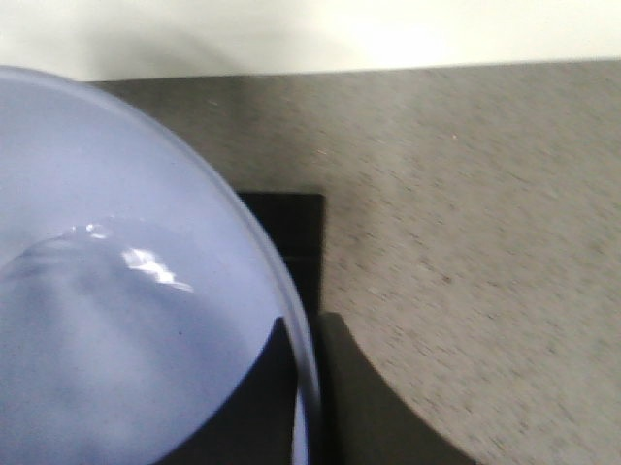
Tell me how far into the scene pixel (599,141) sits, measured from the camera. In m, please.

0.346 meters.

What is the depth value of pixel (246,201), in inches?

14.8 inches.

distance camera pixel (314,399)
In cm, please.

9.5 centimeters.

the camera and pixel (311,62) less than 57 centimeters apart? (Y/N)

Y.

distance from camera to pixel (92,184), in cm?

14.6 centimeters.

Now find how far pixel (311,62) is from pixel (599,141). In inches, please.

9.1 inches.

